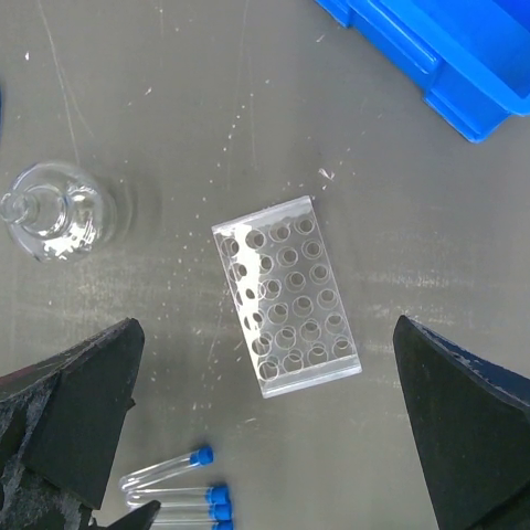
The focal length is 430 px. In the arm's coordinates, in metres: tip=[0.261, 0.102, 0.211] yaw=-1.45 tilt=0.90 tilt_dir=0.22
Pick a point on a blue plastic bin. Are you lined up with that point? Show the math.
Blue plastic bin: at (529, 46)
Spot straight below the gripper: (300, 299)
Offset right in the image ≈ 0.170 m
Offset up in the image ≈ 0.189 m
Image right, in the arm's axes = (cos(yaw), sin(yaw)) = (cos(-1.45), sin(-1.45)) = (0.121, -0.993)
Image up, in the arm's axes = (-sin(yaw), cos(yaw)) = (0.993, 0.121)
Move = offset right × image right + offset up × image up = 0.170 × (0.121, -0.993) + 0.189 × (0.993, 0.121) = (0.208, -0.146) m
Target = tip + move = (0.261, 0.102) + (0.208, -0.146) = (0.469, -0.044) m
Distance to move = √(0.208² + (-0.146)²) = 0.254 m
Lined up (within 0.02 m)? 0.254 ≥ 0.02, so no
